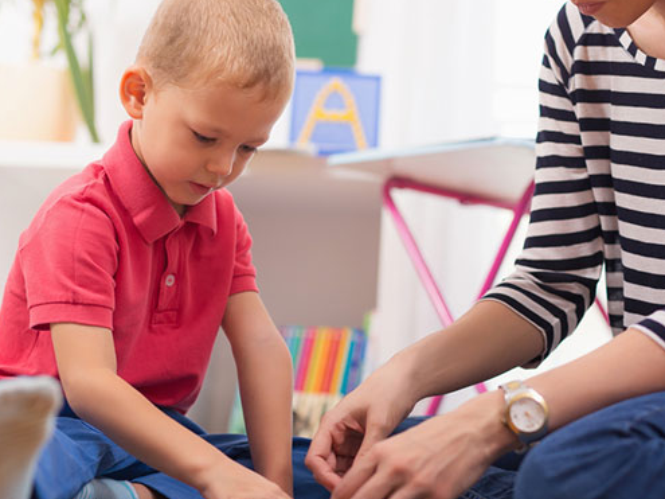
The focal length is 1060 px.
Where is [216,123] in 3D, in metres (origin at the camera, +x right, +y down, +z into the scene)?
(-0.12, -0.13, 1.10)

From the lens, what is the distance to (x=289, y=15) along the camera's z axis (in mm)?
2304

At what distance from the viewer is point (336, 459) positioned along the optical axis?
1067mm

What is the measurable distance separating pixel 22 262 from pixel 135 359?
0.55 ft

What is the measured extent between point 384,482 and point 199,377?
1.52ft

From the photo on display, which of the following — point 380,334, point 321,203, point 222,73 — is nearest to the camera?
point 222,73

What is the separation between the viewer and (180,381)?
4.06 ft

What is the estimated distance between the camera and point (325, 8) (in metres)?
2.31

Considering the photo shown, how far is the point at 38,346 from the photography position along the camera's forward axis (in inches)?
44.4

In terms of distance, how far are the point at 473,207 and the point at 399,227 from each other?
377mm

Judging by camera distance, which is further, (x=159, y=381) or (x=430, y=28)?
(x=430, y=28)

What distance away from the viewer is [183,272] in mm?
1207

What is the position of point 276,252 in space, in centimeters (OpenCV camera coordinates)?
(-13, 1, 238)

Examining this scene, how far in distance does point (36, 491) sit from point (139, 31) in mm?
1753

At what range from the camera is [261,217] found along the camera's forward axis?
2.37m

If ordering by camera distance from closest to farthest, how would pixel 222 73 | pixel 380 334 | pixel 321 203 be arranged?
pixel 222 73, pixel 380 334, pixel 321 203

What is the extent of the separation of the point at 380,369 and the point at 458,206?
117 cm

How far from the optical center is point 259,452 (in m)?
1.18

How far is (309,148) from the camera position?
188 cm

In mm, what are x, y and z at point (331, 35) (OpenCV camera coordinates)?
(-3, -468, 2311)

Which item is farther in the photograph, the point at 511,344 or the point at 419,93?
the point at 419,93

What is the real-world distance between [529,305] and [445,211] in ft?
3.39
